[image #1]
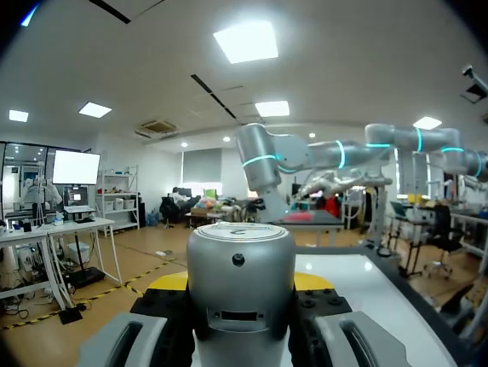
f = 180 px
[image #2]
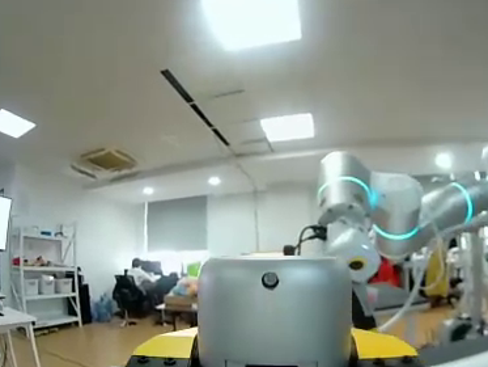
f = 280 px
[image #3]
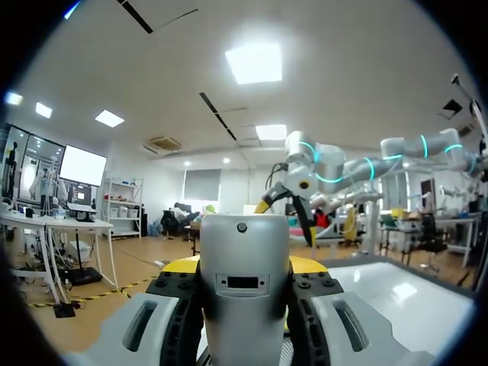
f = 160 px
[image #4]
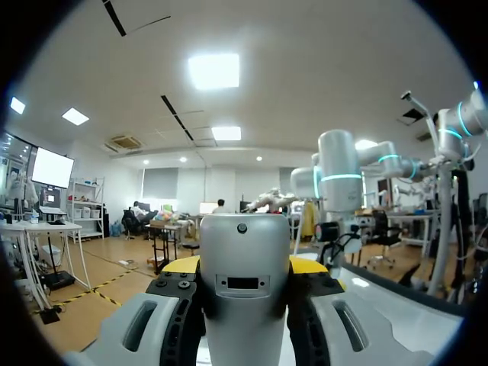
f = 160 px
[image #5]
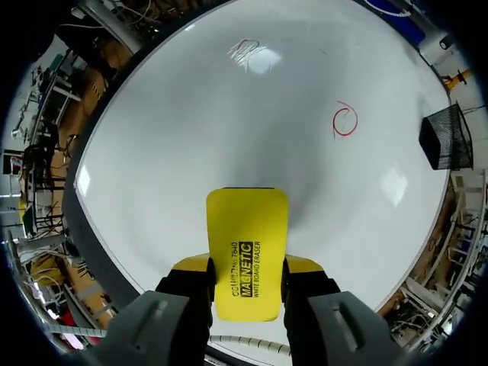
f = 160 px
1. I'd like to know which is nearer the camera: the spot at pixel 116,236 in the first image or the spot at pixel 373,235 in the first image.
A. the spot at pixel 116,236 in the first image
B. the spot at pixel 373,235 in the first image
B.
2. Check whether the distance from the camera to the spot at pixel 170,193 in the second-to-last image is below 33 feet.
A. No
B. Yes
B.
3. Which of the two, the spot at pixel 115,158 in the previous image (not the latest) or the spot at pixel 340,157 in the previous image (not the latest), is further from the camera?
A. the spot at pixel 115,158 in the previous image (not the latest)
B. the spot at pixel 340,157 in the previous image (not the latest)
A.
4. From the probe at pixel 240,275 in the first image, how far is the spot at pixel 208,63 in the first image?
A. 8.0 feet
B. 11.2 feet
A.
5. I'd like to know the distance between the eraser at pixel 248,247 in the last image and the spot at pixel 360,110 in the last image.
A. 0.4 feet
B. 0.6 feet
B.
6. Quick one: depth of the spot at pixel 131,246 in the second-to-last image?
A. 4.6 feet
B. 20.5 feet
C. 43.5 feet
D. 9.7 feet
D.
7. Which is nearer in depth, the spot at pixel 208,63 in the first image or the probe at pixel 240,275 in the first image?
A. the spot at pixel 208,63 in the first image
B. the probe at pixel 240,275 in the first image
B.
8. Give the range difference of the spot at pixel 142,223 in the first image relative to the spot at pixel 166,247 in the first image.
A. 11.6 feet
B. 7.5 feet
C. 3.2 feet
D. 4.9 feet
D.
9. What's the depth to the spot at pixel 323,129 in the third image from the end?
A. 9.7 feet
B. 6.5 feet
A.
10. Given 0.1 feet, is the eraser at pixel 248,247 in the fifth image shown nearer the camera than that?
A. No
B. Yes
A.
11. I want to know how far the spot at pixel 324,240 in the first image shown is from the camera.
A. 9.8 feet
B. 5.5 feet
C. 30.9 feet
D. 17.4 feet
A.
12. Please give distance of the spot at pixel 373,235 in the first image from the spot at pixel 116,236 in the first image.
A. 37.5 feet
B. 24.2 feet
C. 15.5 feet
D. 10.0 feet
C.
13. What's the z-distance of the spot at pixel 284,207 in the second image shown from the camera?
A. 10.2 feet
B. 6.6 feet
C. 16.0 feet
C.
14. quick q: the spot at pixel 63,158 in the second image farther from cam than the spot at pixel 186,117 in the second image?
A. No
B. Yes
B.
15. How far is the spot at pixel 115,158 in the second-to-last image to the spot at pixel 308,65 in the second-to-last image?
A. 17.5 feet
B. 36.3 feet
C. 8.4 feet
A.
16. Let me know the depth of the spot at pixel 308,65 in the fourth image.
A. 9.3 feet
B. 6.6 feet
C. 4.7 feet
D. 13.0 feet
C.
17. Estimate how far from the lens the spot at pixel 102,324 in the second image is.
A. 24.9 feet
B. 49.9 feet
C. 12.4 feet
C.
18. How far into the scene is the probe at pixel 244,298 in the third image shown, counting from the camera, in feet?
0.2 feet
